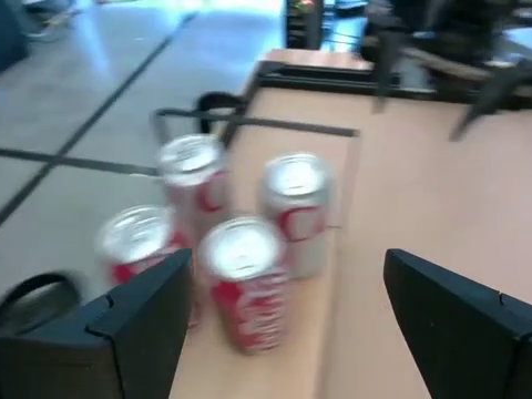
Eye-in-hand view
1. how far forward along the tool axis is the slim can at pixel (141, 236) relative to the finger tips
Approximately 15.0 cm.
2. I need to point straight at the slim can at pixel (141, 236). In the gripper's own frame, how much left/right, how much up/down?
To line the gripper up with the slim can at pixel (141, 236) in its own frame, it should move 9.9 cm left and 6.2 cm down.
